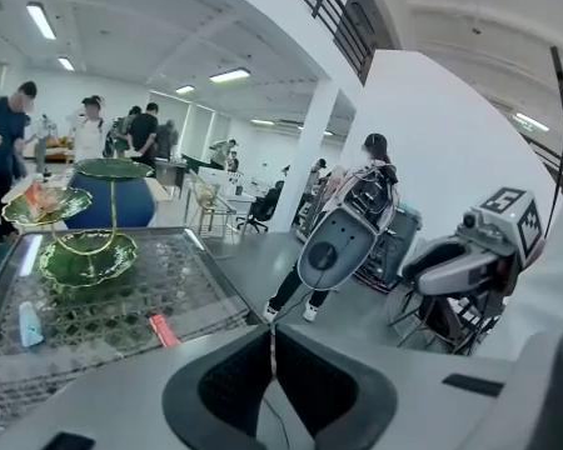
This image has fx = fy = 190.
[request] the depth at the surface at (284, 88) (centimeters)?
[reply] 341.7 centimeters
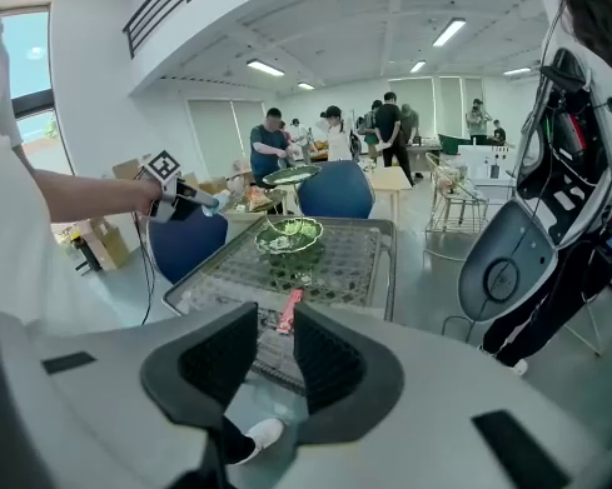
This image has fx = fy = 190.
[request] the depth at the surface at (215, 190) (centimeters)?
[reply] 346.4 centimeters
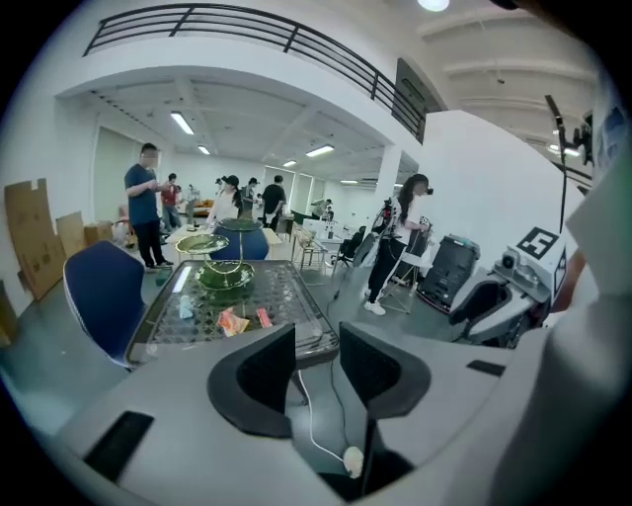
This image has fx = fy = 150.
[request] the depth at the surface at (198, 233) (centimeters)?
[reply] 158.5 centimeters
